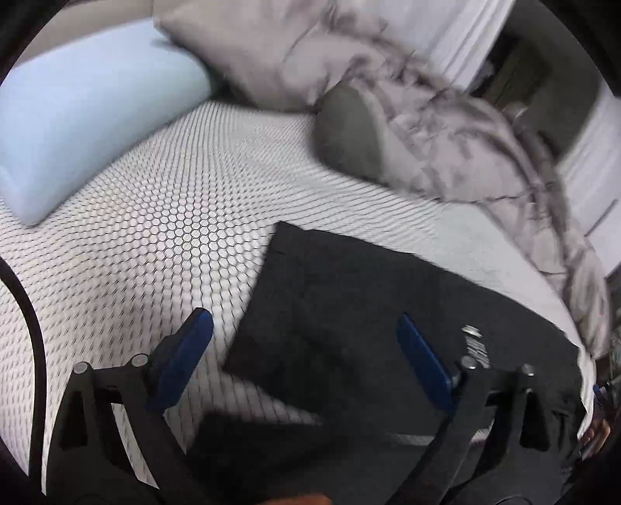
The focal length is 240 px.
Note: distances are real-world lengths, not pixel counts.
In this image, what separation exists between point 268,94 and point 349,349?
1.525 ft

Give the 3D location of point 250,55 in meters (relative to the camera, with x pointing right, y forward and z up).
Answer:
(-0.106, 0.347, 0.367)

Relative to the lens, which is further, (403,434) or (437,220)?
(437,220)

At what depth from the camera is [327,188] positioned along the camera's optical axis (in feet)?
1.131

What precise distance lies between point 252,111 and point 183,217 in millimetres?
316

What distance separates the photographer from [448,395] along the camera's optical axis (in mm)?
60

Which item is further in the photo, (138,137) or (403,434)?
(138,137)

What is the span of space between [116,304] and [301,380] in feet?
0.582

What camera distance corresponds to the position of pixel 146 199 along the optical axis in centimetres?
22.5

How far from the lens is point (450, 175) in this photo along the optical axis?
464 mm

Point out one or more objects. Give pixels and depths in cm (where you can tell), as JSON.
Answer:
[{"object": "grey pillow", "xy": [252, 50], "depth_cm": 34.4}, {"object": "light blue pillow", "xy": [77, 116]}]

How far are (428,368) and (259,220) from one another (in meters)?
0.225

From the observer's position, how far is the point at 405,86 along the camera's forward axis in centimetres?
50.4

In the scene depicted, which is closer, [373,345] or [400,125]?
[373,345]

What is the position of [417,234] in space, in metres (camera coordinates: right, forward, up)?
(0.178, 0.353, 0.018)

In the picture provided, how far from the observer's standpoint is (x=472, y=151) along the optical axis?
1.630ft

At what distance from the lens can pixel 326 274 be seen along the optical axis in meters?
0.238

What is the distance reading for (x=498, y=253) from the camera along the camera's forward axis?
42.9 centimetres
